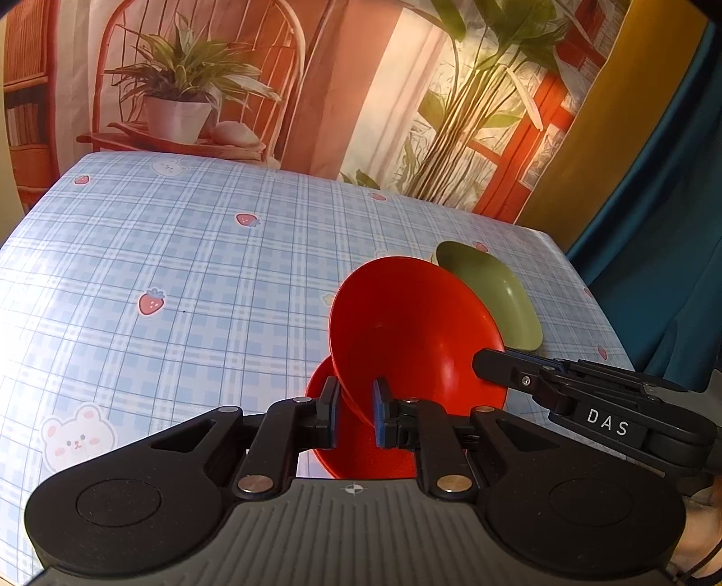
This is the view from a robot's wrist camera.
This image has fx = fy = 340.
The distance between the lens and the surface at <286, 26> is 39.4 centimetres.
When the surface at <242, 345> and the surface at <506, 37> are compared by camera distance, the farther is the surface at <506, 37>.
From the viewpoint of this photo, the surface at <497, 179> is 60.5 centimetres away.
The distance of the surface at <497, 179> from the surface at <286, 26> is about 48.5 centimetres.
The direct distance between the surface at <544, 115> and the surface at <242, 345> works out to 64.3 centimetres.
Measured from the camera, the surface at <544, 115> is 49.8 centimetres away.
The estimated distance from the surface at <506, 37> to the surface at <590, 60> is 18.9 centimetres.
In this image, the depth of the surface at <515, 87> is roughly 46.4 centimetres.
